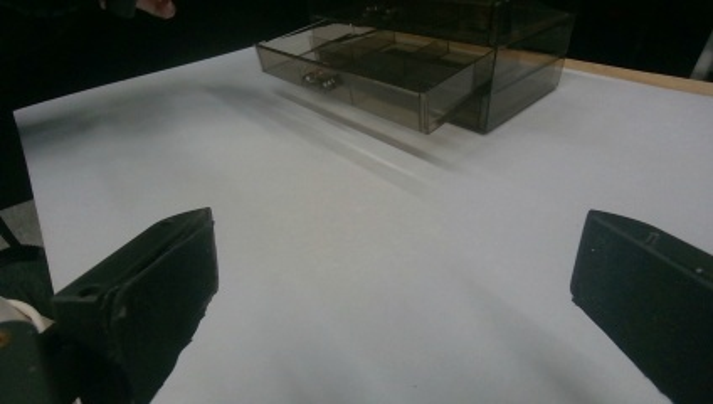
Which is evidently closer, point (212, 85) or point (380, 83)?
point (380, 83)

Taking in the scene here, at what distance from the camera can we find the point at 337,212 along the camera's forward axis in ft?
0.80

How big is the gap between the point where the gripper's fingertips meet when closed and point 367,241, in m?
0.11

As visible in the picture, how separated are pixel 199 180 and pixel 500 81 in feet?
0.83

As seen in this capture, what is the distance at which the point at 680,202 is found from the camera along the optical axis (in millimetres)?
221

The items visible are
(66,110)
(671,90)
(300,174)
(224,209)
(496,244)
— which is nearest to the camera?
(496,244)

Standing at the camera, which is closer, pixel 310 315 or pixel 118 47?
pixel 310 315

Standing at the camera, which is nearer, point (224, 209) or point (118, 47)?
point (224, 209)

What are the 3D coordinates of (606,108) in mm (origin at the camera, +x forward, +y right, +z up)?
(322, 222, 83)

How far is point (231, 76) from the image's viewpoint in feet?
1.61

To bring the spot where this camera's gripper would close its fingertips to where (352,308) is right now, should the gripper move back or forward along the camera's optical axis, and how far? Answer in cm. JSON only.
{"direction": "forward", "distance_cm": 7.0}

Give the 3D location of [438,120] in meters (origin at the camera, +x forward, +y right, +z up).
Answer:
(0.261, 0.059, 0.058)

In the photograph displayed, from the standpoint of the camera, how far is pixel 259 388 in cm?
15.5

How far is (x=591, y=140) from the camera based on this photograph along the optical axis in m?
0.28

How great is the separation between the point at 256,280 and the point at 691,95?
1.316ft

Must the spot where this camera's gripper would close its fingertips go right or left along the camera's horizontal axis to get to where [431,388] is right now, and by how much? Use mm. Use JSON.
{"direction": "right", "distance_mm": 22}

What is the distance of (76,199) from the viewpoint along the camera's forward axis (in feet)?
0.95

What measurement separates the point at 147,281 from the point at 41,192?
330 millimetres

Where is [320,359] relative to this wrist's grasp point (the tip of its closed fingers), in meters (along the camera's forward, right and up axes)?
(0.051, -0.025, -0.064)

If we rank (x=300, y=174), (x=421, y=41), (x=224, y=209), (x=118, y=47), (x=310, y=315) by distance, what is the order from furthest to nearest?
1. (x=118, y=47)
2. (x=421, y=41)
3. (x=300, y=174)
4. (x=224, y=209)
5. (x=310, y=315)

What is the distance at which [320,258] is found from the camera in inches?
8.33

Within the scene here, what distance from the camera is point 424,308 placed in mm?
179

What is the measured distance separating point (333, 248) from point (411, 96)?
4.50 inches

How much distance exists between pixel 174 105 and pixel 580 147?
421 millimetres

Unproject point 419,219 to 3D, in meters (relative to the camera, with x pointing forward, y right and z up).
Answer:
(0.230, 0.040, -0.011)

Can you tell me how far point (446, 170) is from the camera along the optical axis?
0.27 m

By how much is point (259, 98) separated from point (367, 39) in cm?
14.2
